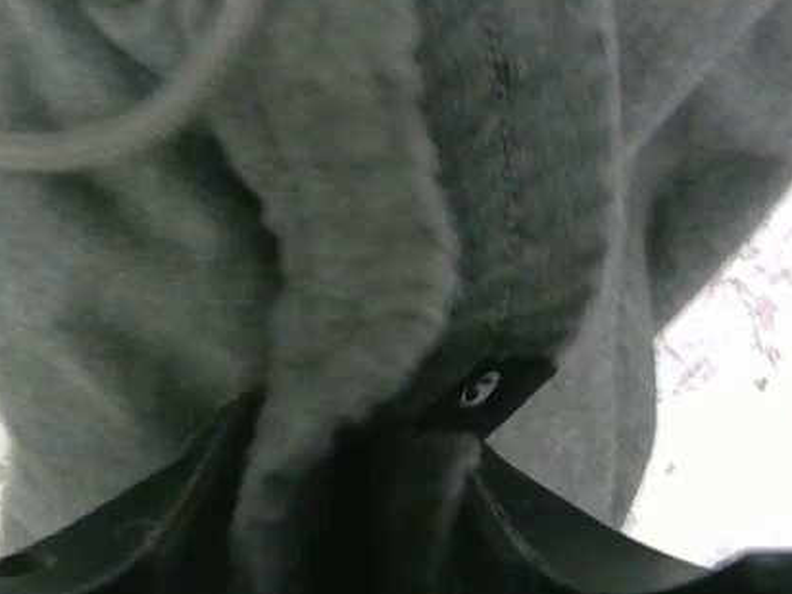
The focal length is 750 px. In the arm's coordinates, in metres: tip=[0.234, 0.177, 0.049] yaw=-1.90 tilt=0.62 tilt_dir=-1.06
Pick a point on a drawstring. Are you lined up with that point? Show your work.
Drawstring: pixel (112, 141)
Going straight down, the gripper lands at: (336, 421)
Error right in the picture ≈ -0.033 m
Error up in the picture ≈ 0.054 m
Picture right, in the arm's axes = (cos(yaw), sin(yaw)) = (cos(-1.90), sin(-1.90)) = (-0.323, -0.946)
Picture up, in the arm's axes = (-sin(yaw), cos(yaw)) = (0.946, -0.323)
Move = error right * picture right + error up * picture up = -0.033 * (-0.323, -0.946) + 0.054 * (0.946, -0.323) = (0.062, 0.014) m
New position = tip + move = (0.234, 0.177) + (0.062, 0.014) = (0.296, 0.191) m
Distance to move = sqrt(0.062^2 + 0.014^2) = 0.064 m
Lined up (within 0.02 m)? 0.064 >= 0.02, so no
